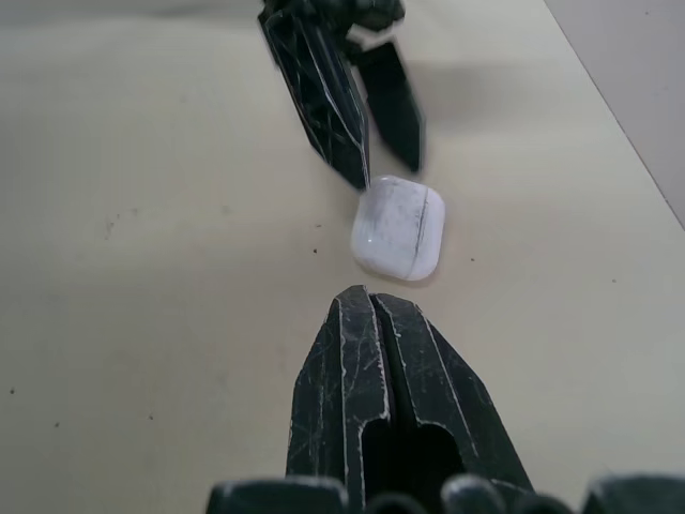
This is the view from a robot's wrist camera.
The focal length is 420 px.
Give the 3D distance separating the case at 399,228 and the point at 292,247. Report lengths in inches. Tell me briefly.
2.1 in
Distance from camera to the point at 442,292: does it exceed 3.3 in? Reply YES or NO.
YES
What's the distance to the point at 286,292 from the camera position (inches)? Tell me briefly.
7.5 in, roughly.
